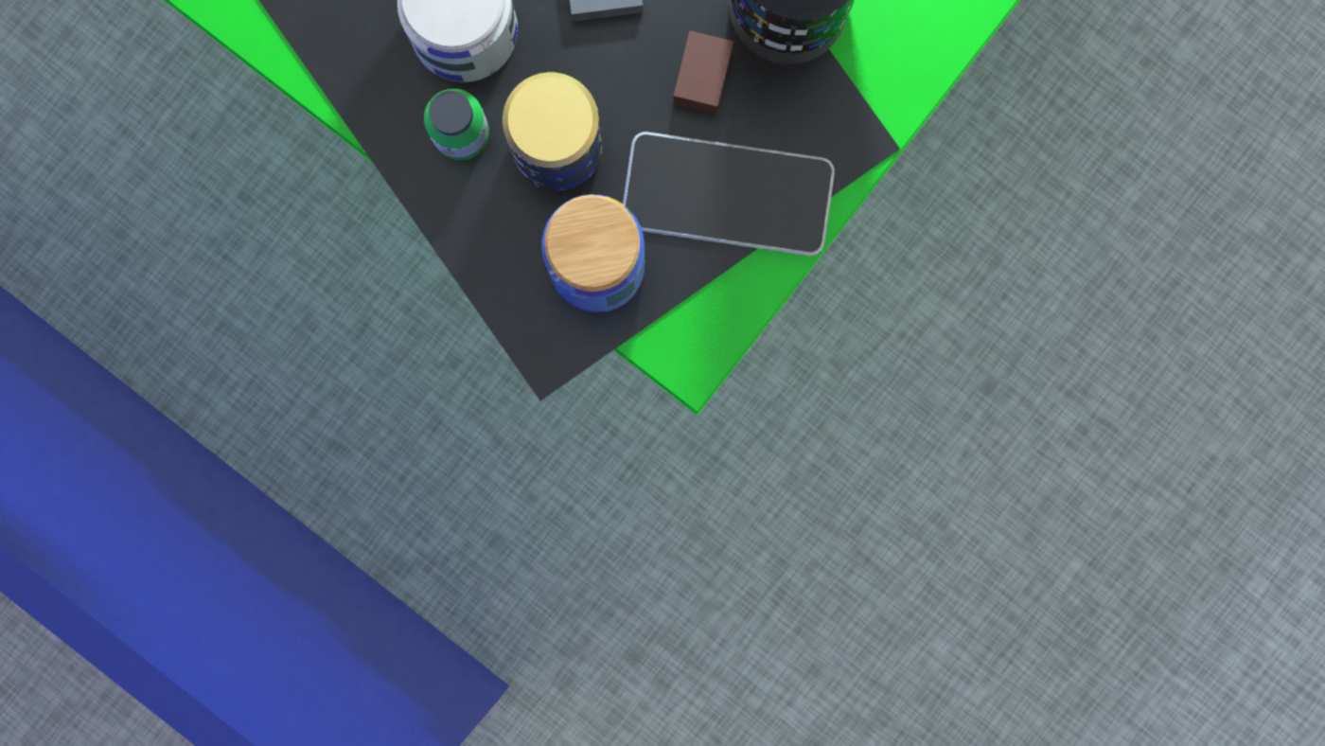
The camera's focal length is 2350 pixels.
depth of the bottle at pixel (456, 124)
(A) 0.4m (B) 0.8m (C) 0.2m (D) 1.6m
D

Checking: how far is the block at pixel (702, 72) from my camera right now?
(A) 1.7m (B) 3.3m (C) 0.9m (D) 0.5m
A

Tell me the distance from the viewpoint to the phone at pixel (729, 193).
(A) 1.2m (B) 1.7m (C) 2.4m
B

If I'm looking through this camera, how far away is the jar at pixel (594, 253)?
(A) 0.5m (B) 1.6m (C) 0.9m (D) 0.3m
B

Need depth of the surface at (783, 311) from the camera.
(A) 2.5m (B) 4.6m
A

